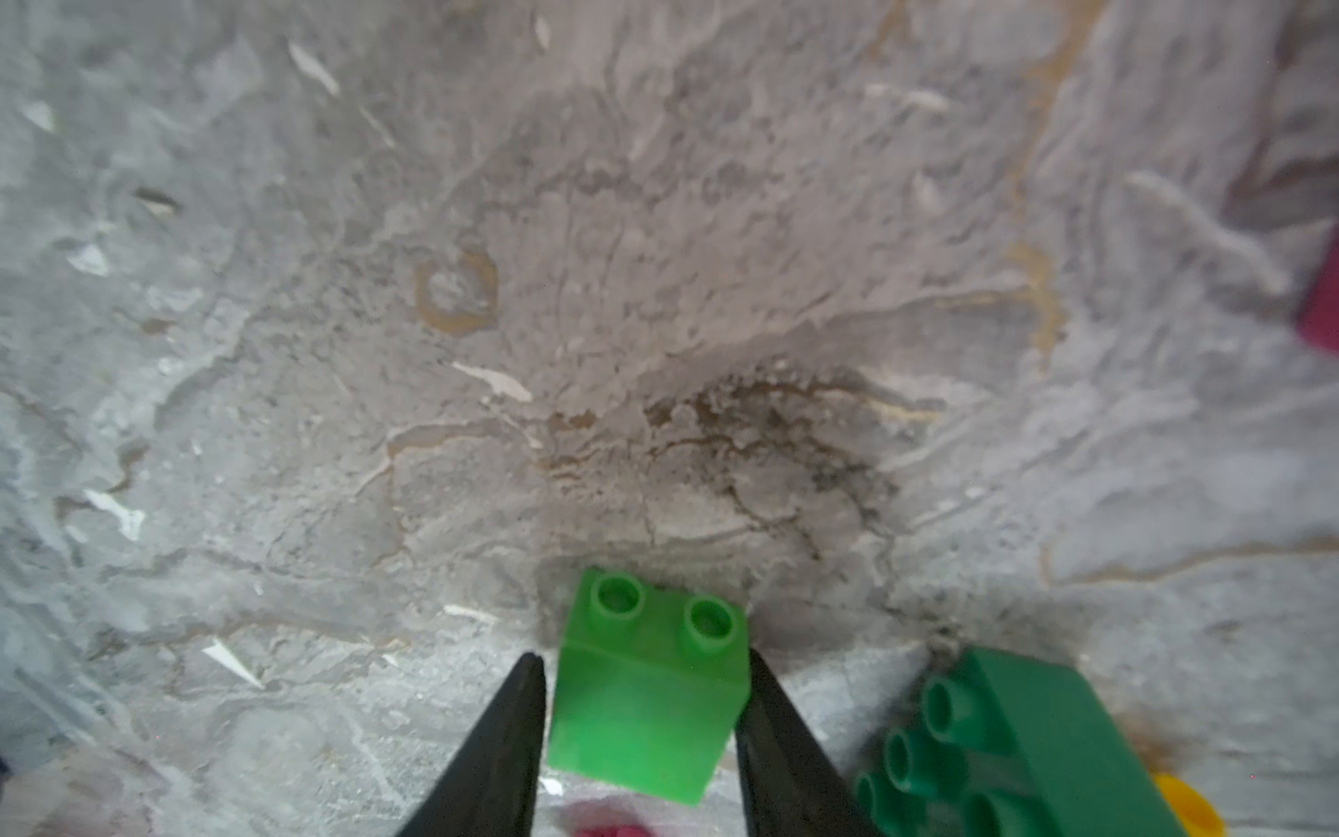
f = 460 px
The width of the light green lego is 0.031 meters.
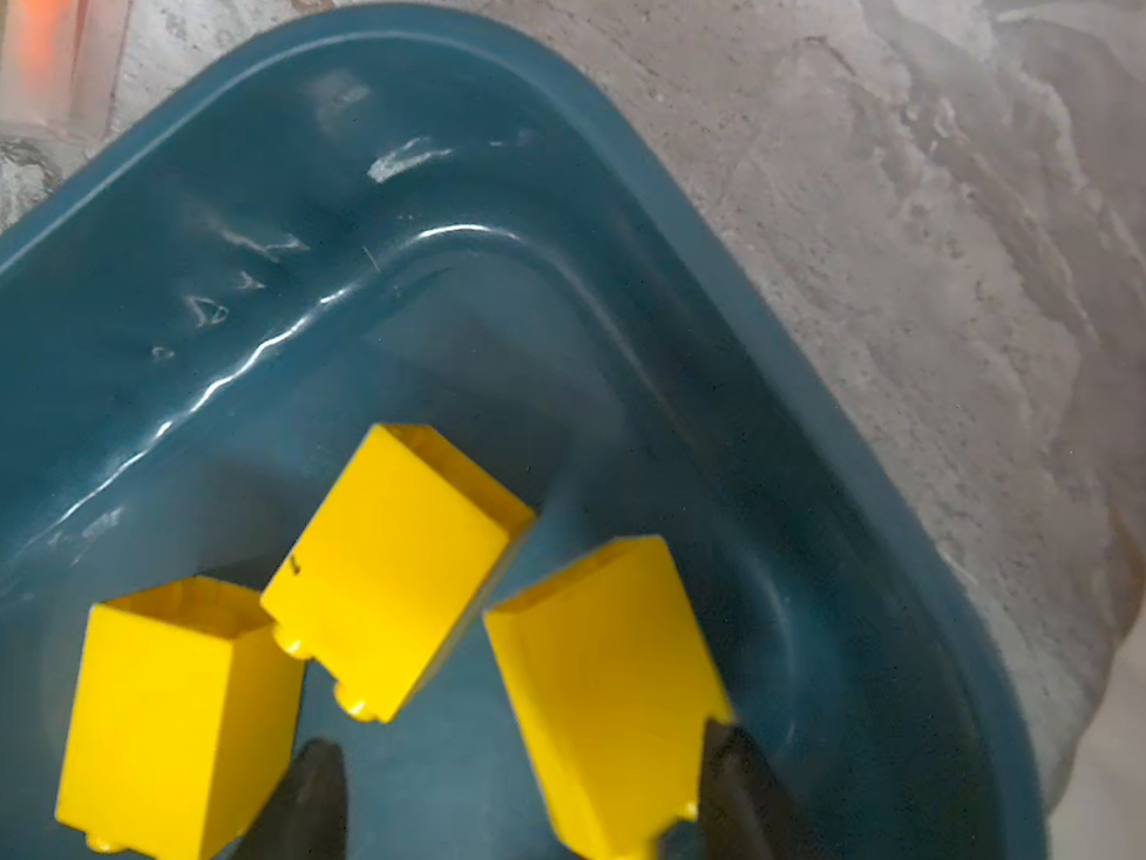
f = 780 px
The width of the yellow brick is 0.035 meters.
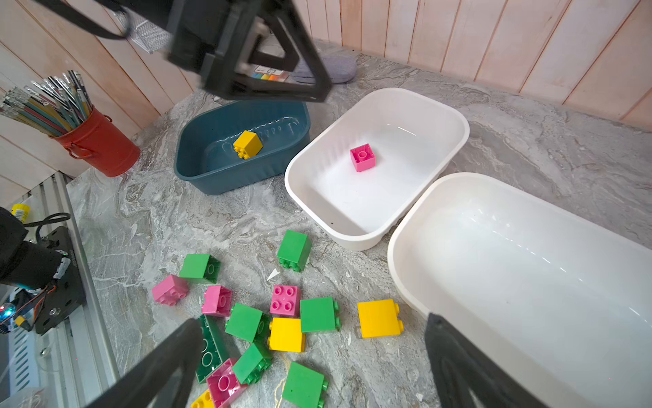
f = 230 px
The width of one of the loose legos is 0.040 meters.
